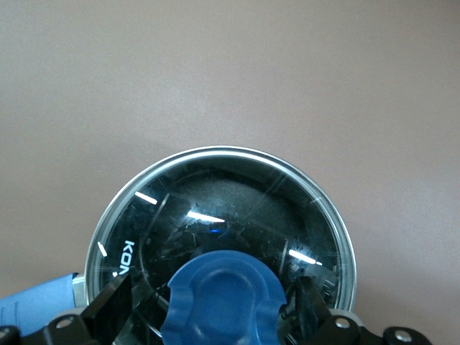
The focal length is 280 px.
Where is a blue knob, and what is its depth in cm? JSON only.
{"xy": [223, 295], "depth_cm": 13.8}
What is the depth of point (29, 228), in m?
0.26
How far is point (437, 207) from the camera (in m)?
0.27
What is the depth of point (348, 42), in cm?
27.0
